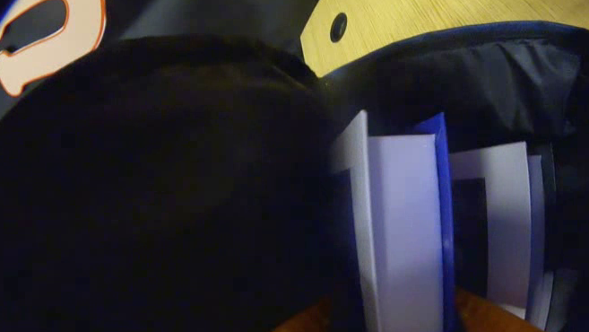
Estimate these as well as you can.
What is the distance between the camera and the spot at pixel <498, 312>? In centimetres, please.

7.6

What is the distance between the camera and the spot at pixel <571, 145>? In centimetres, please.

10.4

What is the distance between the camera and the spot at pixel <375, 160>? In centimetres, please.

8.9

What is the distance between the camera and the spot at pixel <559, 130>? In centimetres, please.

11.3

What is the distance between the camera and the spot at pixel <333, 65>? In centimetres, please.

44.2

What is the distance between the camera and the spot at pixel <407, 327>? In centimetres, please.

8.1

